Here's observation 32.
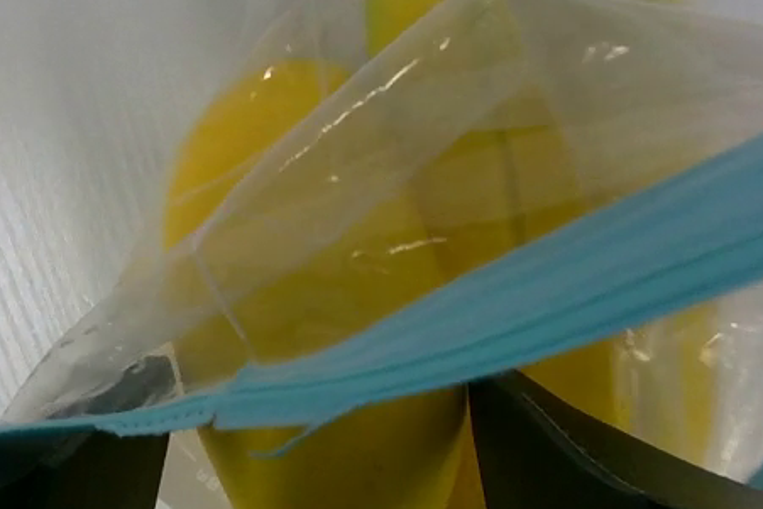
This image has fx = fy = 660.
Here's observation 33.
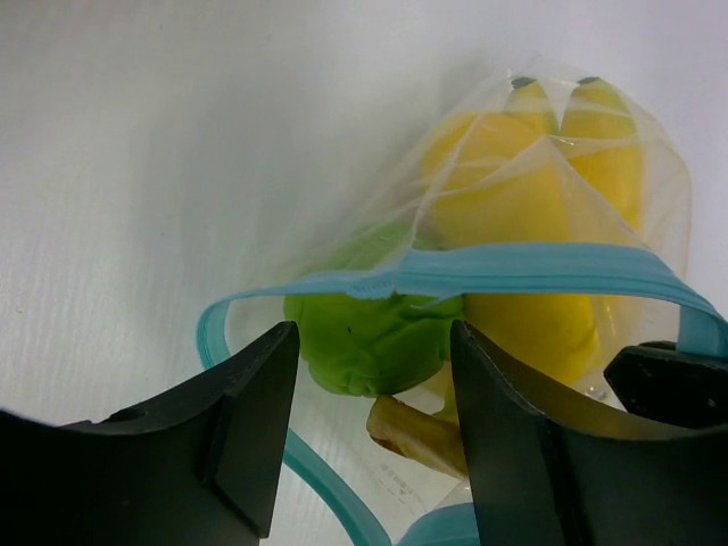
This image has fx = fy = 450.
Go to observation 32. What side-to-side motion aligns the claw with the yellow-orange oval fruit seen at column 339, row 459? 0.4 cm to the right
